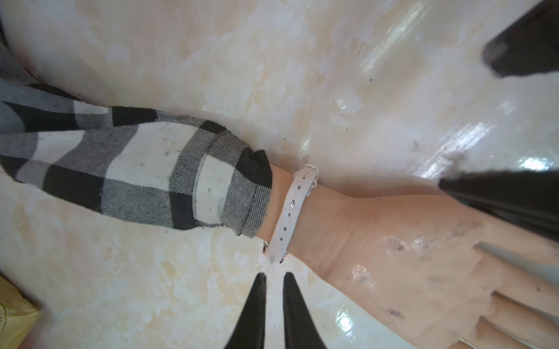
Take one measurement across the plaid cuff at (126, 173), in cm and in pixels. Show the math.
True size ~ 7.9 cm
Endpoints: (117, 217), (141, 108)
Size in the image = sqrt((141 - 117)**2 + (217 - 108)**2) = 112 px
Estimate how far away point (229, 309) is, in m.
0.193
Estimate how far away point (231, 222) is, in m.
0.120
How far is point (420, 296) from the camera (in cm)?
12.0
